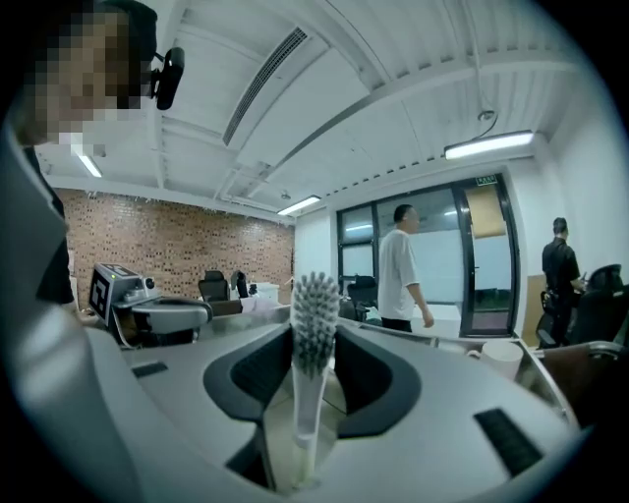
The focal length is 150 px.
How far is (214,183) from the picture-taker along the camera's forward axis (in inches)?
99.93

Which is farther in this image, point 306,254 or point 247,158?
point 306,254

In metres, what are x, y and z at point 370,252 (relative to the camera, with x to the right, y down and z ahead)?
(1.200, 0.061, 3.076)

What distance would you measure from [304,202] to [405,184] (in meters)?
1.998

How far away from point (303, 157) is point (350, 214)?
1836 millimetres

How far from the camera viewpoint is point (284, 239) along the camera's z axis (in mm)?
4239

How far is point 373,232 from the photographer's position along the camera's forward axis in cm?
301.7

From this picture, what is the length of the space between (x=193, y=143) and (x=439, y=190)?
4119 mm

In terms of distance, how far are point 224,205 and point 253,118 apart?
8.236 ft

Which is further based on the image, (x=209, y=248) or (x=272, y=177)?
(x=209, y=248)

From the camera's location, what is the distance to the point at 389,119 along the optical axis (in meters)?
1.332

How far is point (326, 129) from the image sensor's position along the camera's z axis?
138.9 centimetres

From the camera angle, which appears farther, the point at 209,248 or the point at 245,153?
the point at 209,248

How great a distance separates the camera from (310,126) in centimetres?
120.8

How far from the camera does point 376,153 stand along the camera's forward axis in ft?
6.489

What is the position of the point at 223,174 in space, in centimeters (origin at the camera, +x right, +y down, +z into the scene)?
(-166.5, -139.6, 231.7)

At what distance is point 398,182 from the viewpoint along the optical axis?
2.354 meters

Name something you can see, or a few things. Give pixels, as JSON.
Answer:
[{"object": "toothbrush", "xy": [314, 324]}]
